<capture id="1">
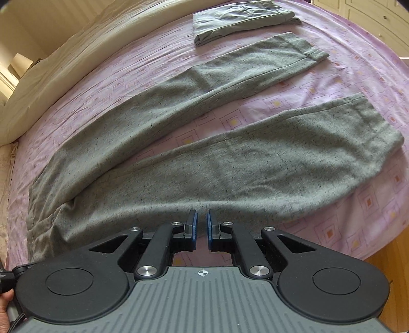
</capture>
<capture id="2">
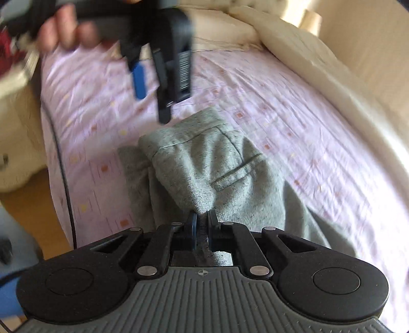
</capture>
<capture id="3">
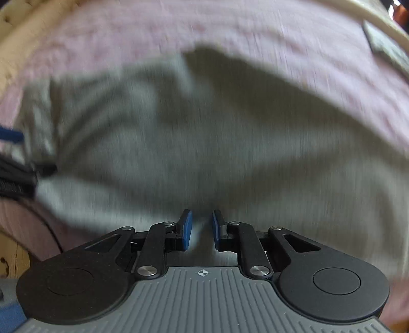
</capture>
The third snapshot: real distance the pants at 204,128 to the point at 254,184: 0.066 metres
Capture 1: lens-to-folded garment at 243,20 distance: 0.383 metres
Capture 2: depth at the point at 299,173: 0.303 metres
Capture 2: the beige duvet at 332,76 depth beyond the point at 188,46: 0.494 metres
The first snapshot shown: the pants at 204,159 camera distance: 0.273 metres
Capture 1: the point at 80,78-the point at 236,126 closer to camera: the point at 236,126
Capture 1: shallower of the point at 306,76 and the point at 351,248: the point at 351,248
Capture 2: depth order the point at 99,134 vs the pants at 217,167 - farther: the point at 99,134
